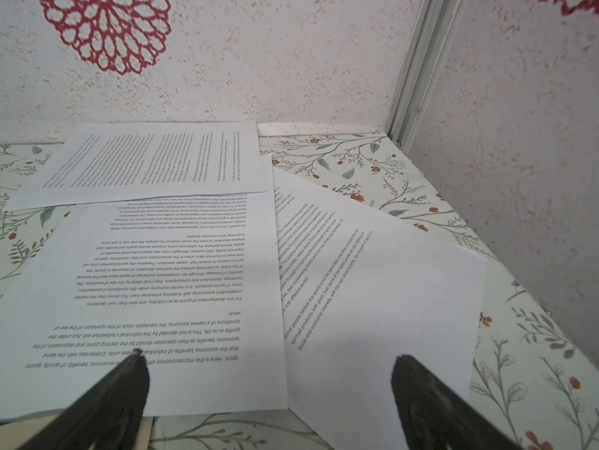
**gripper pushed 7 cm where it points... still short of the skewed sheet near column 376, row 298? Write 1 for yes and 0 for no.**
1

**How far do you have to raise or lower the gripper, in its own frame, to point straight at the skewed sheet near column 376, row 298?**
6.2 cm down

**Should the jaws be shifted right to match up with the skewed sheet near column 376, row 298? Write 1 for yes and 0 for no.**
1

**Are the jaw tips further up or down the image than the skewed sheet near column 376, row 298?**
down

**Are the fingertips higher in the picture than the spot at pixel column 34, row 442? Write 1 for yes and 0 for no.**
1

